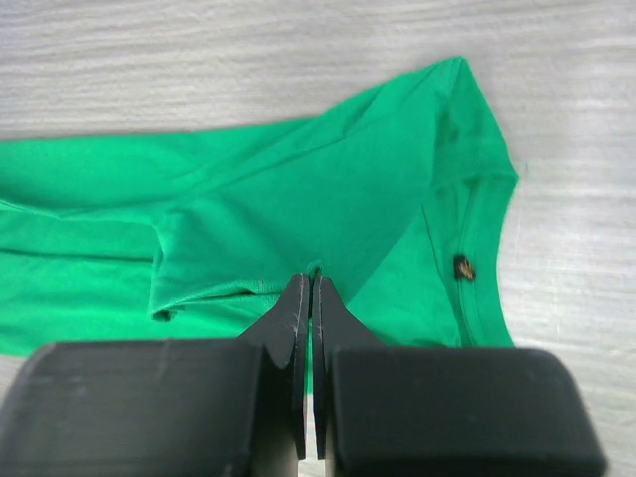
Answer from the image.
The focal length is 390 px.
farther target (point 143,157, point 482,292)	Point 143,157
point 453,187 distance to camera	10 in
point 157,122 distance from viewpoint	13 in
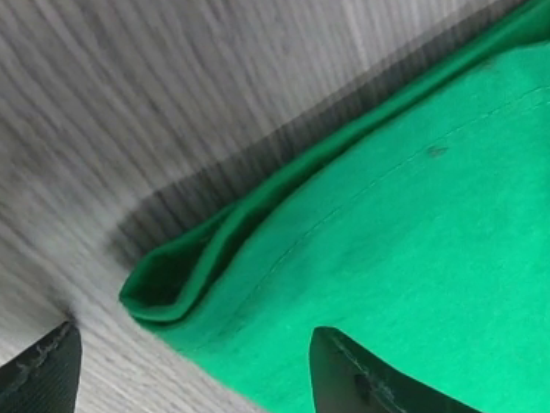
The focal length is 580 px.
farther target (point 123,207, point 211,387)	Point 211,387
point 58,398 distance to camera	5 in
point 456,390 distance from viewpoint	10 in
